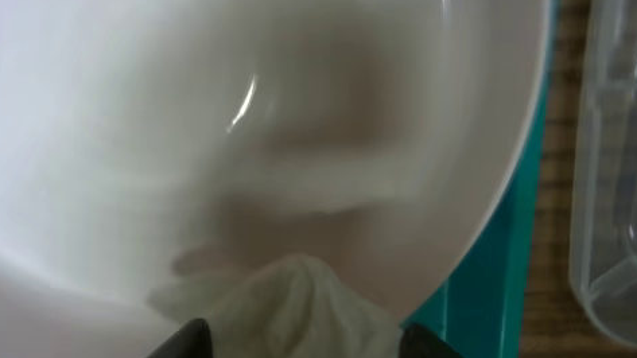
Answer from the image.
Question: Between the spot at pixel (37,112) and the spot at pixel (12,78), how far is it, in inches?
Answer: approx. 0.4 inches

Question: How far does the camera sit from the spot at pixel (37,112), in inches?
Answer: approx. 4.6 inches

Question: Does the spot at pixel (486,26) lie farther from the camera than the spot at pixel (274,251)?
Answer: no

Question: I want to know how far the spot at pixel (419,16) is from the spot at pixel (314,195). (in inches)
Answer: approx. 2.1 inches

